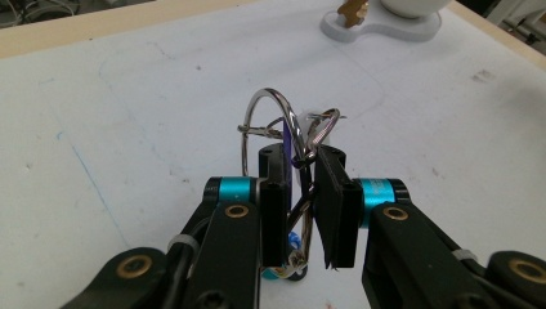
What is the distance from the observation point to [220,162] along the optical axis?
0.255m

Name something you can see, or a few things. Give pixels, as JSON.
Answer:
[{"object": "white tag", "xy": [321, 126]}, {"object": "metal ring", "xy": [274, 126]}]

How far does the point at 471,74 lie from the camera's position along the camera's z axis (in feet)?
1.398

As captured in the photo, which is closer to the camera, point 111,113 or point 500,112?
point 111,113

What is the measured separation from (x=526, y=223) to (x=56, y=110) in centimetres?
47.2

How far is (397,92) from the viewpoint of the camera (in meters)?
0.364

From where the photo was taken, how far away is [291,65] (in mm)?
352

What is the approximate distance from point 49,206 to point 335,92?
0.982 feet

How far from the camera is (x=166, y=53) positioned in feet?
1.052

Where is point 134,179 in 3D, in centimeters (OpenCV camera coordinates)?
(-11.5, 2.1, 23.1)

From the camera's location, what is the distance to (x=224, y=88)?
308 millimetres

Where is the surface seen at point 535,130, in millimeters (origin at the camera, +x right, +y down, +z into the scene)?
(356, -32, 378)

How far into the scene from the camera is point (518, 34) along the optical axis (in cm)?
206.7

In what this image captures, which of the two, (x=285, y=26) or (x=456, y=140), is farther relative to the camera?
(x=285, y=26)

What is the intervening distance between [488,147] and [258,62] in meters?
0.301

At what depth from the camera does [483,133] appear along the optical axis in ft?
1.154

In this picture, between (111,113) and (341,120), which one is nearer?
(111,113)

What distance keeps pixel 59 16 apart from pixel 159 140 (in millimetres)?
1402
